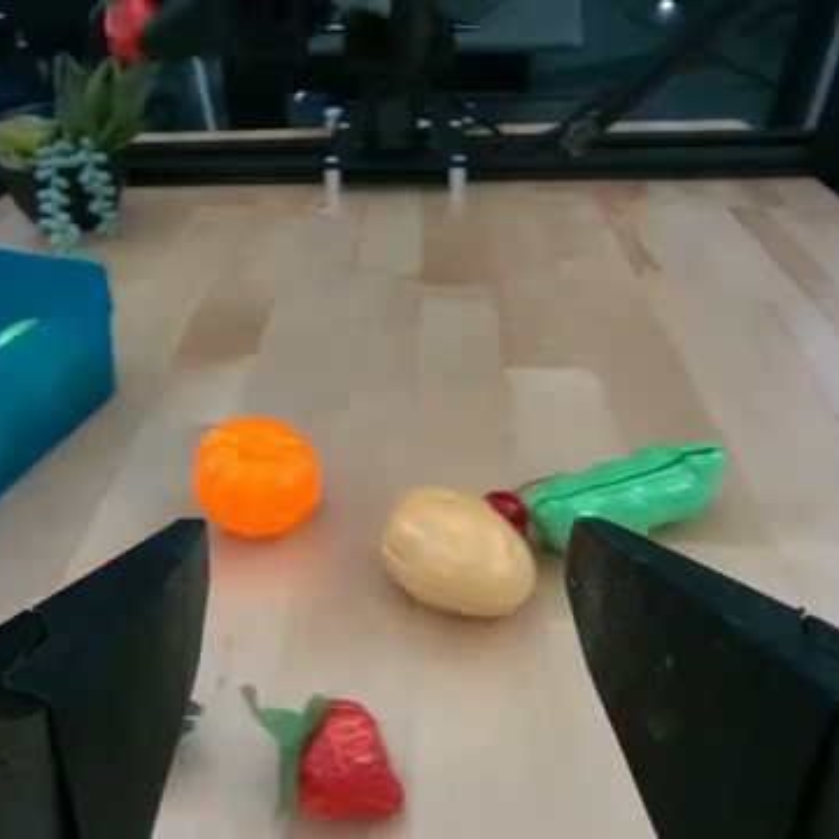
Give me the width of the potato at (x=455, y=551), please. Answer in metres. 0.054 metres.
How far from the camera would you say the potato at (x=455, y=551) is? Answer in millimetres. 259 millimetres.
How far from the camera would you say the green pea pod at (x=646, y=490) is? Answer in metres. 0.286 metres.
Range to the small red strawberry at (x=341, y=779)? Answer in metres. 0.206 metres.
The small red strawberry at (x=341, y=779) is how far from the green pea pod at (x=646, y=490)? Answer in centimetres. 16.0 centimetres.
